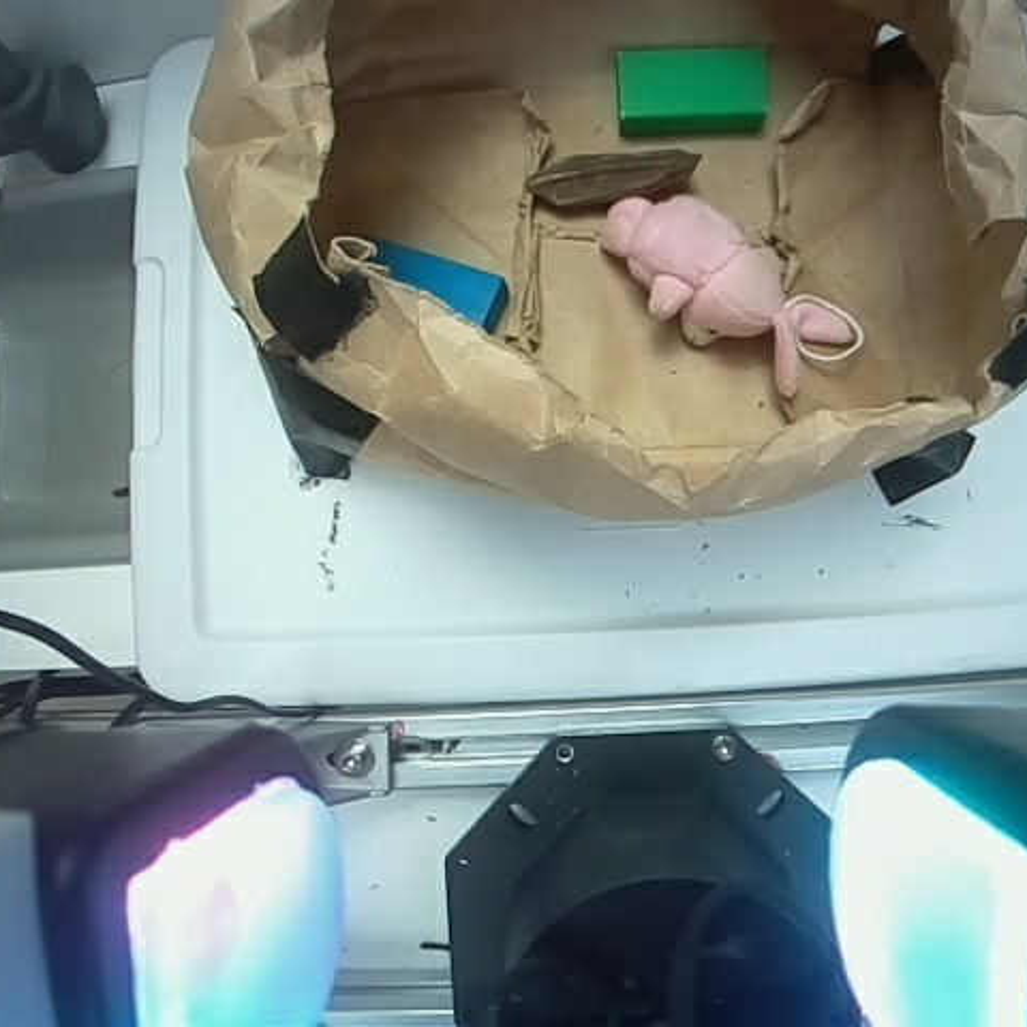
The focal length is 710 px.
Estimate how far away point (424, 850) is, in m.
0.278
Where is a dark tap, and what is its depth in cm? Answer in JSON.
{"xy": [13, 97], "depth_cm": 26.8}
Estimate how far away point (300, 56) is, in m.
0.194
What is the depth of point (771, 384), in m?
0.288
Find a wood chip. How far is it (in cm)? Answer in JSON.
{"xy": [617, 176], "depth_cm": 27.8}
